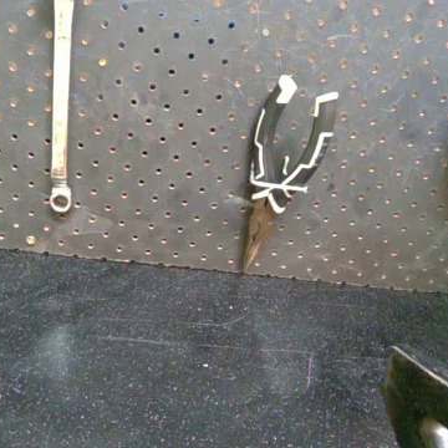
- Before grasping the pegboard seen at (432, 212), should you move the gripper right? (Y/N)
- Y
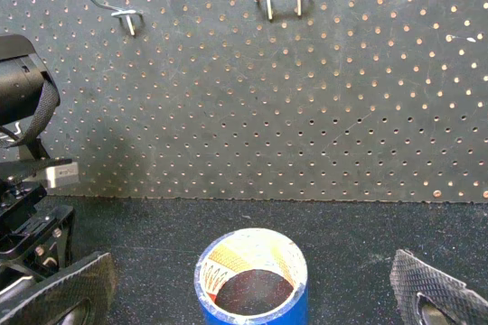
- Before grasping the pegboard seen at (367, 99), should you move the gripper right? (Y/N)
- Y
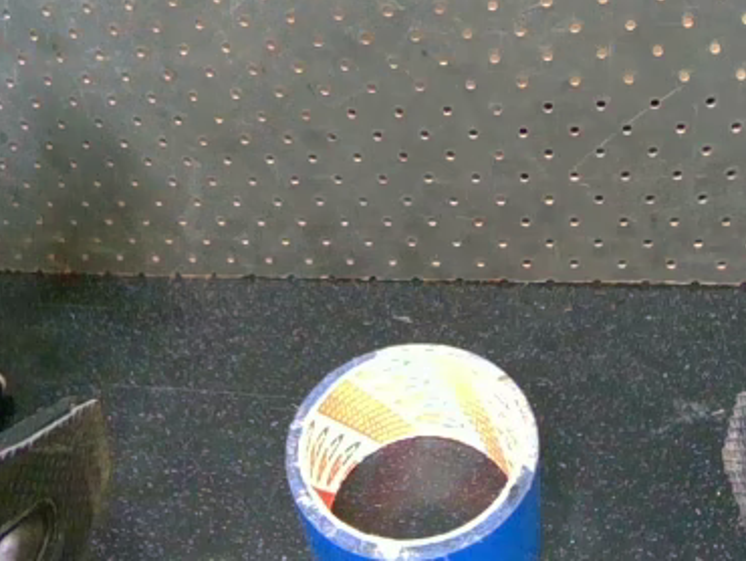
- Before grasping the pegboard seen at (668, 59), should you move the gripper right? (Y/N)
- Y
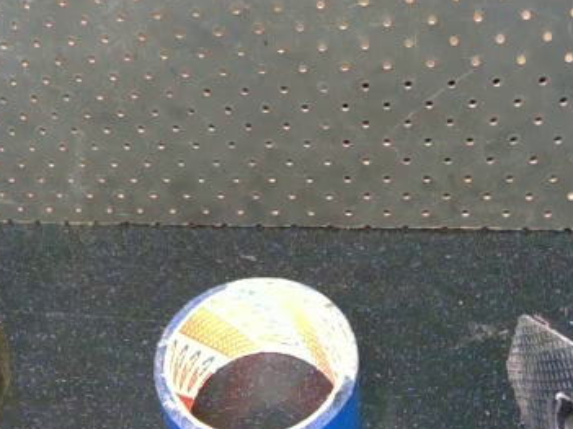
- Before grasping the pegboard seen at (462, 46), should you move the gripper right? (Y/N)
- Y
